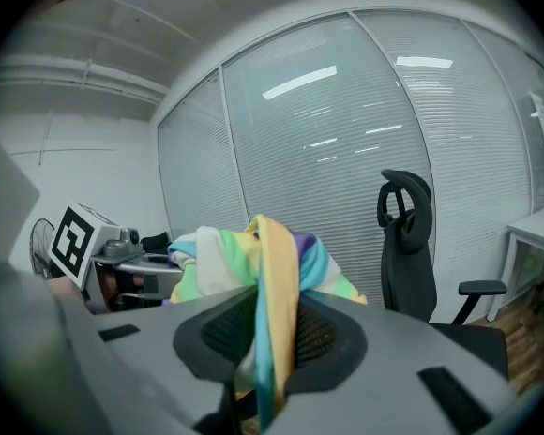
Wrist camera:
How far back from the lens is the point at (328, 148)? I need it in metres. 0.638 m, roughly.
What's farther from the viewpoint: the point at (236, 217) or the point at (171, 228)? The more distant is the point at (171, 228).
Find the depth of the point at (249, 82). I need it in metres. The camera is 0.732 m from the point at (249, 82).
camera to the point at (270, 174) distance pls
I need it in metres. 0.794 m from the camera.
